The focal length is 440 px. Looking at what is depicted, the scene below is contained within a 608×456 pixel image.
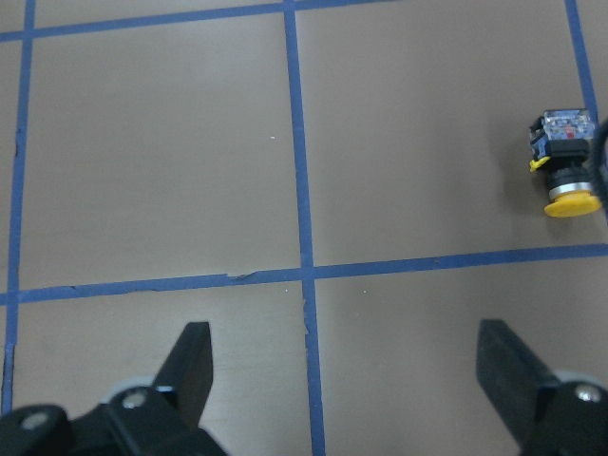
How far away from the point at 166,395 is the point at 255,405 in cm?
24.3

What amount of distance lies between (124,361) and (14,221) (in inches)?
5.96

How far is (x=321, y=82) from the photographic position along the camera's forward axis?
37.8cm

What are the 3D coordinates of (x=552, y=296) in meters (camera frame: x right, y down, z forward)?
(0.183, 0.054, 0.337)

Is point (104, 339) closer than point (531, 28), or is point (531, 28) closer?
point (104, 339)

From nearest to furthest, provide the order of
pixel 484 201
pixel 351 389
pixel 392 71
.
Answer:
pixel 351 389
pixel 484 201
pixel 392 71

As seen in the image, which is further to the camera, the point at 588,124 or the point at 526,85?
the point at 526,85

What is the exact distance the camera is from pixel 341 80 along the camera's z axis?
37.7 centimetres

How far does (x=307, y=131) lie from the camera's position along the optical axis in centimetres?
37.0

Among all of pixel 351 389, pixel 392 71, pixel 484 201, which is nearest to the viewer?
pixel 351 389

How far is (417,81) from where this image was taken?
374 mm

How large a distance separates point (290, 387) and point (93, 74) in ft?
1.031

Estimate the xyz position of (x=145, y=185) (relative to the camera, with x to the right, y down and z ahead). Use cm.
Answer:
(-13.8, -3.4, 36.9)

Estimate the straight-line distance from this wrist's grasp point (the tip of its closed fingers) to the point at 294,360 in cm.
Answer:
19.1

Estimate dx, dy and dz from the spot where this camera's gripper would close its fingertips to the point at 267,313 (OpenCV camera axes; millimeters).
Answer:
(-46, 29, 186)

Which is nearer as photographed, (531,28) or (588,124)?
(588,124)

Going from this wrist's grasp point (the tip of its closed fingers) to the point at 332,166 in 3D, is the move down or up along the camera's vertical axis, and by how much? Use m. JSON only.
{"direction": "up", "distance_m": 0.087}

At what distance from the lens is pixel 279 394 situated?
333 mm

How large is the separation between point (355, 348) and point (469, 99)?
0.224m

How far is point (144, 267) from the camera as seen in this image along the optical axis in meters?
0.356

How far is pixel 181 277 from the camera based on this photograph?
0.353m

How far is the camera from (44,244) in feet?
1.193

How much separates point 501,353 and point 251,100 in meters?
0.308

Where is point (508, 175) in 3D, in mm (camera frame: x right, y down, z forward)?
(158, -41, 357)

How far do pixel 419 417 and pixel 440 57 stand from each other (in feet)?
0.952

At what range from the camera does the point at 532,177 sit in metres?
0.357

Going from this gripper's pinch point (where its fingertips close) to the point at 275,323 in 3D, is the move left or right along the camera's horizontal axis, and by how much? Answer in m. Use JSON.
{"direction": "left", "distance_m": 0.040}
